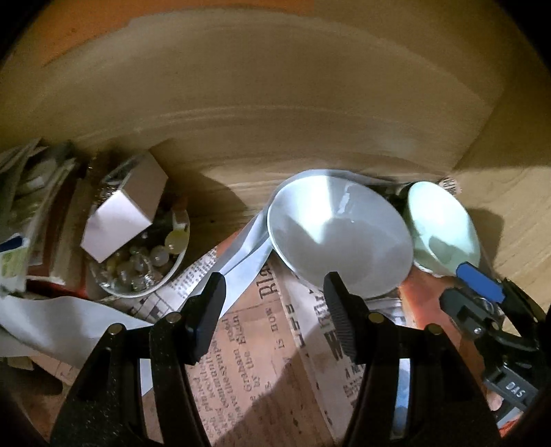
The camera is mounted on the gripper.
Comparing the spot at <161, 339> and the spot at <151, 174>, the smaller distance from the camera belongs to the spot at <161, 339>.
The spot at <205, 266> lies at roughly 15 centimetres from the camera.
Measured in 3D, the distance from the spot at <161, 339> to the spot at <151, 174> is 12 centimetres.
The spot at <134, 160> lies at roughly 13 centimetres from the camera.
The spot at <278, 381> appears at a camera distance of 12 centimetres.
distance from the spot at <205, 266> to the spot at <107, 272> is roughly 8 centimetres
